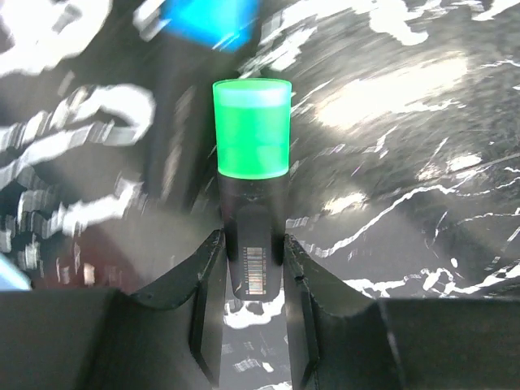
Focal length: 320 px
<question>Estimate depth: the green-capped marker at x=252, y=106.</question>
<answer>10.1 centimetres</answer>
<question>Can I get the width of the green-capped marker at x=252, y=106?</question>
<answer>2.6 centimetres</answer>
